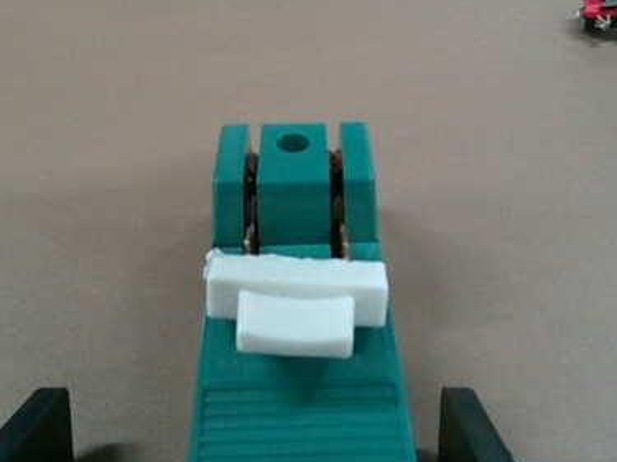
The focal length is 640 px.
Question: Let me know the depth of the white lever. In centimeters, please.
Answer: 12.7 centimeters.

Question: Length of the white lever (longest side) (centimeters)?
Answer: 3.7 centimeters.

